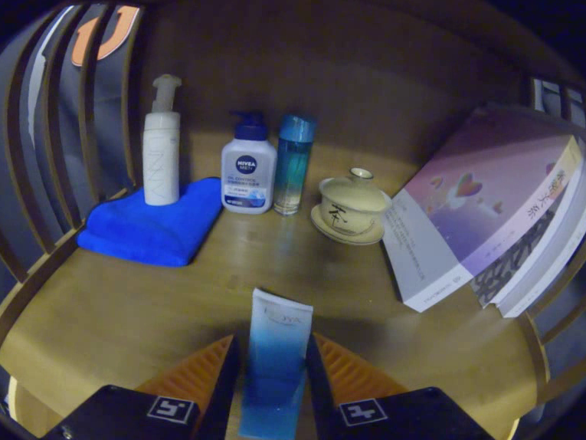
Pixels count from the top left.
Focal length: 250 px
For this image, determine the depth of the white pump bottle at [162, 149]. Answer in centimetres.
23.8 centimeters.
Give an estimate of the distance between the folded blue cloth at [155, 226] and the slim teal bottle at [291, 165]. Answer in centimetres.
15.8 centimeters.
36 centimeters: is the slim teal bottle at [291, 165] farther than that from the camera? (yes/no)
No.
Tell me which of the folded blue cloth at [155, 226] and the saucer at [349, 237] sits nearer to the lens.
The folded blue cloth.
Which of the wooden countertop at [129, 321] or the point at [92, 242] is the shorter distance from the camera?
The wooden countertop at [129, 321].
Could you estimate how far the point at [162, 209] is from the camera? Answer in centimetres.
24.7 centimeters.
Give the depth of the point at [327, 258] relative to the camera. Answer in centimetres.
23.6 centimeters.
